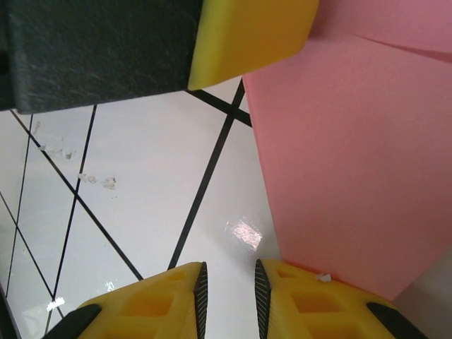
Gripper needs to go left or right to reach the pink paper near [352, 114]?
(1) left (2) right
2
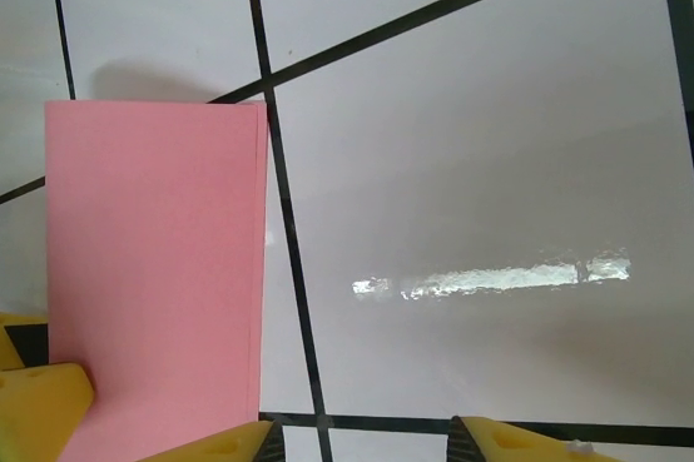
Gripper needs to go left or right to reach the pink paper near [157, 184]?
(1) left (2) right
1
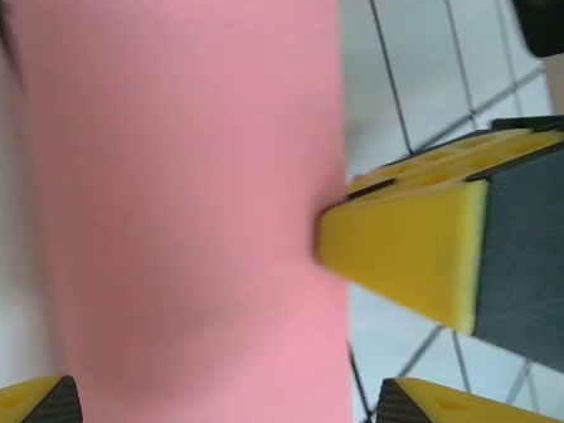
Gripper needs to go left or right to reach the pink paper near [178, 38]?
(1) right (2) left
2
